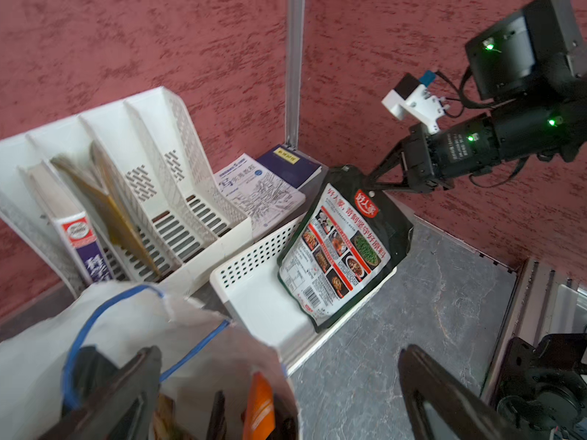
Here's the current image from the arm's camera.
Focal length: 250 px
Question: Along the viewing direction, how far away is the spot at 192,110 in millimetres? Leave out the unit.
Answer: 577

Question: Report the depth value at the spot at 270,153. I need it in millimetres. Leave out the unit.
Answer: 810

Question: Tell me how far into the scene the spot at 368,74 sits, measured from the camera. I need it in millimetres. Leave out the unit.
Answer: 623

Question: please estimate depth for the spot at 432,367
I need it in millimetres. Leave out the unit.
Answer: 78

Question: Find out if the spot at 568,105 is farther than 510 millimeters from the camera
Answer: nope

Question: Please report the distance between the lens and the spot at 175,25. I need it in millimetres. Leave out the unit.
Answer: 463

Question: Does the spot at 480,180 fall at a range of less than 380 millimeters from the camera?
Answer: nope

